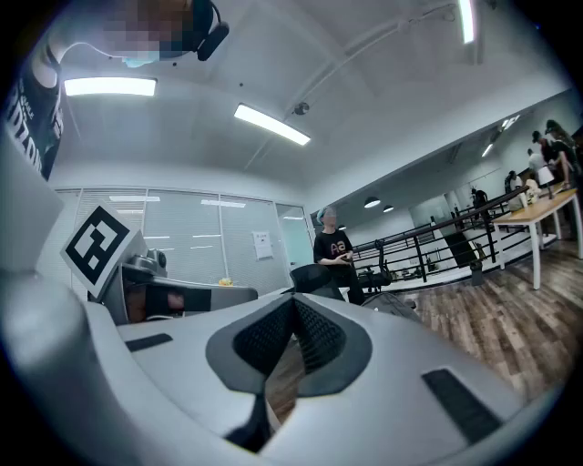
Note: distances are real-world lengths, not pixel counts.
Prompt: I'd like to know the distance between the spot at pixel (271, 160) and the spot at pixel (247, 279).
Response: 277 centimeters

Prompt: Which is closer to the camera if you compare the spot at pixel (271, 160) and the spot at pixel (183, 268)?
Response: the spot at pixel (183, 268)

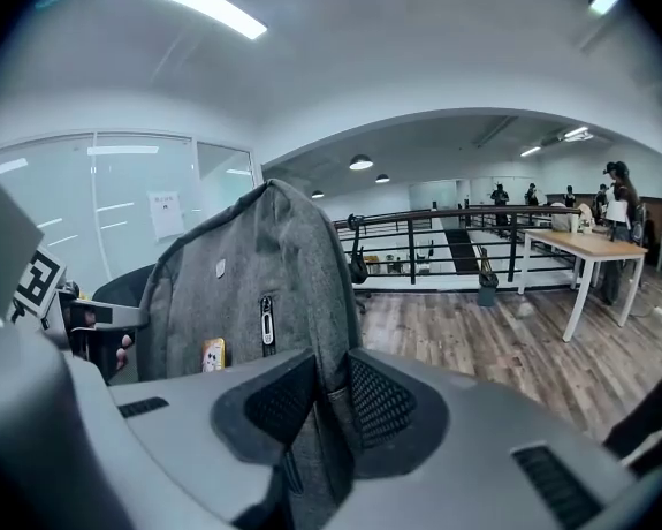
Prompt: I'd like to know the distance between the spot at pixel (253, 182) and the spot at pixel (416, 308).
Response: 280 centimeters

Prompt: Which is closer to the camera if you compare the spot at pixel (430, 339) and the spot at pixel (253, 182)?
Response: the spot at pixel (430, 339)

